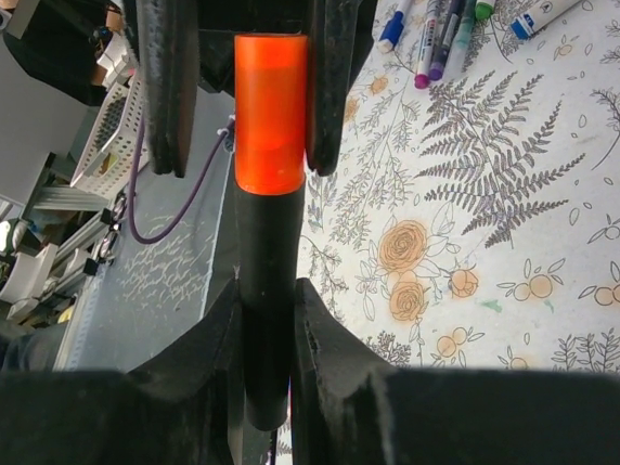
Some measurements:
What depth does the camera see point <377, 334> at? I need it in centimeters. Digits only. 31.6
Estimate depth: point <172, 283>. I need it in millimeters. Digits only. 561
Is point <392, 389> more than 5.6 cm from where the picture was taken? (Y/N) N
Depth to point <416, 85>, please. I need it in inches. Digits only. 15.0
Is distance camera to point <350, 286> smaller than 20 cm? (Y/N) N
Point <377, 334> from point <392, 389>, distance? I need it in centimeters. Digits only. 29.0
